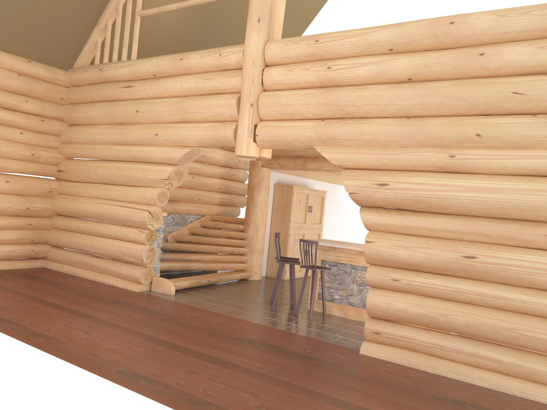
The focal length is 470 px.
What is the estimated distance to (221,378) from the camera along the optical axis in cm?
492

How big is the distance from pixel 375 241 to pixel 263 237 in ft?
18.3

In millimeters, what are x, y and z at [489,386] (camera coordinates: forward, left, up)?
(5402, -2464, -2074)

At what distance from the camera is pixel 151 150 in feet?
29.2

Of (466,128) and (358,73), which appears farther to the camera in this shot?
(358,73)

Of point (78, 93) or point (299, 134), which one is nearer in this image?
point (299, 134)

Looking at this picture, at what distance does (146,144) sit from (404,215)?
5.22 metres

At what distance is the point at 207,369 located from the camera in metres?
5.14

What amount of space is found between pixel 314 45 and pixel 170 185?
148 inches

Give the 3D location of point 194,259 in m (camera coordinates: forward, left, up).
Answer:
(10.65, 1.78, -1.23)

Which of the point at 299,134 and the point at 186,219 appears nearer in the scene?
the point at 299,134

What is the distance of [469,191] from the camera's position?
18.6 ft

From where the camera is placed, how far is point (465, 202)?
5.71 metres

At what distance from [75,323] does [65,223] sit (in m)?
4.41

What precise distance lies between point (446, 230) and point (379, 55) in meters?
2.60

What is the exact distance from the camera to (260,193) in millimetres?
11571

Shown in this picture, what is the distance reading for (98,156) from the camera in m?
9.87

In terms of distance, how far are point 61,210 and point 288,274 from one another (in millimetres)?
5550

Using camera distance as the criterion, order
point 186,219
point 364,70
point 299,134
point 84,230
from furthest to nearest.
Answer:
point 186,219, point 84,230, point 299,134, point 364,70

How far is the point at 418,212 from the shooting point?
245 inches

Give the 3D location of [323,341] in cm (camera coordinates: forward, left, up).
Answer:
(667, -71, -193)

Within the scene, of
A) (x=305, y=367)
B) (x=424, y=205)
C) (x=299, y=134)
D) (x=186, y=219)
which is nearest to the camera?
(x=305, y=367)

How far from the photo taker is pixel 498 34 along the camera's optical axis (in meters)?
5.73
